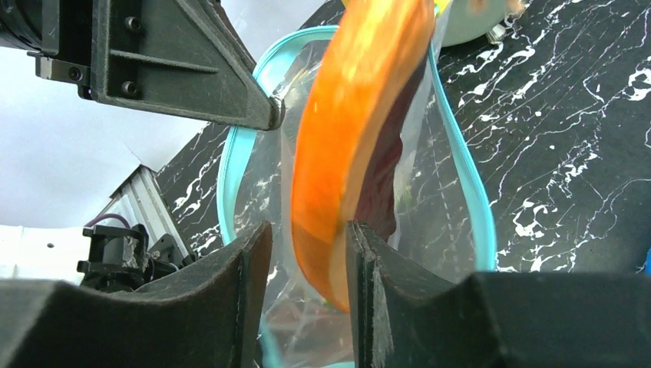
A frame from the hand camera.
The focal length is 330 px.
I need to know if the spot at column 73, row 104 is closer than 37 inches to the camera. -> yes
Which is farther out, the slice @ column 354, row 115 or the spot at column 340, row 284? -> spot at column 340, row 284
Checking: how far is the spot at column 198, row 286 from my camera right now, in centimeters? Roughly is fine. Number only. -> 7
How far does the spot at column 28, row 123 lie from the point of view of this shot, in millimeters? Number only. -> 549
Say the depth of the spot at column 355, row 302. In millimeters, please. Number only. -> 104
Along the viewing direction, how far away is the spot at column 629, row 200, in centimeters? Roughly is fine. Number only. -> 31
